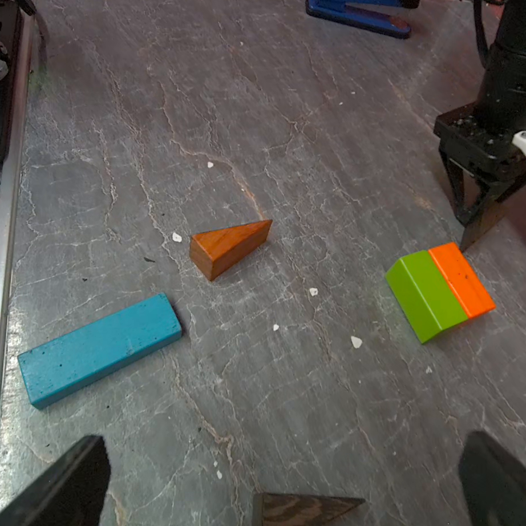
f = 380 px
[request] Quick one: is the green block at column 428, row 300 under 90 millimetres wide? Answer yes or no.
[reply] yes
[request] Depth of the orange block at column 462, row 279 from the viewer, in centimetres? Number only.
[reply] 31
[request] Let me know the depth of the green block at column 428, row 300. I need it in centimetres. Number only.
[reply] 29
